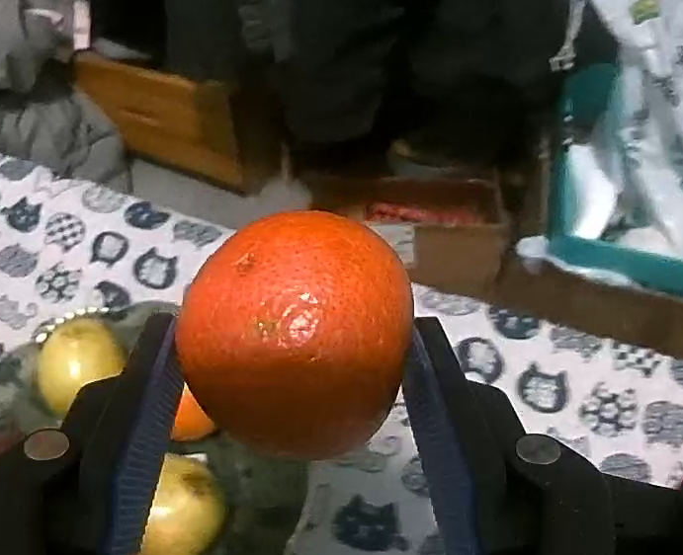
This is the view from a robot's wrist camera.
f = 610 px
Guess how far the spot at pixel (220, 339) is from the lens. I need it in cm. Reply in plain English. The camera sees the spot at pixel (220, 339) at a depth of 9.9 centimetres.
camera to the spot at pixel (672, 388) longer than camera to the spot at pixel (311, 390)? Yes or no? yes
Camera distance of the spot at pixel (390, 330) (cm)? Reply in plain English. From the viewpoint of this photo, the spot at pixel (390, 330) is 10.3 centimetres away.
